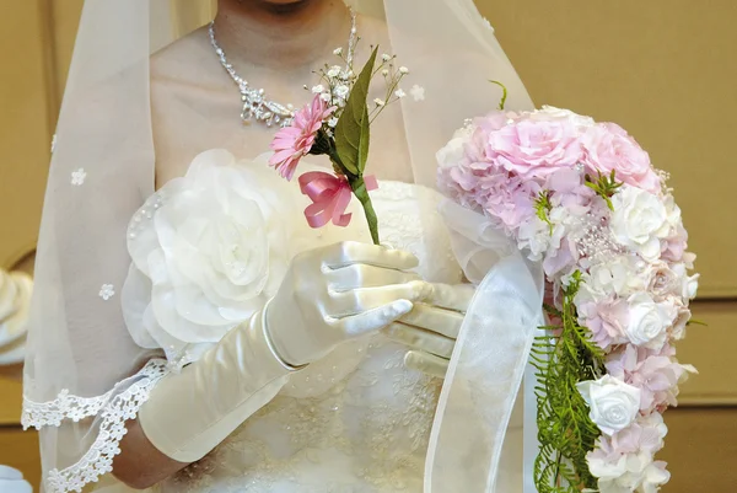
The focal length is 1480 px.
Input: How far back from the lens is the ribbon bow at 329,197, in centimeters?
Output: 118.0 centimeters
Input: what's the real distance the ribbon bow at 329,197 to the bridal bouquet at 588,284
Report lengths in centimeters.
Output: 21.6 centimeters
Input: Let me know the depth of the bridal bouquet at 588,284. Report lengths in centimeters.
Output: 117.2 centimeters
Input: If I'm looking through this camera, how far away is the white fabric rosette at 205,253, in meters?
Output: 1.300 meters
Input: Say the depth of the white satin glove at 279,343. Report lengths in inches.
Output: 48.7 inches
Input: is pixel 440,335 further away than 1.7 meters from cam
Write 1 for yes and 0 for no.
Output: 0
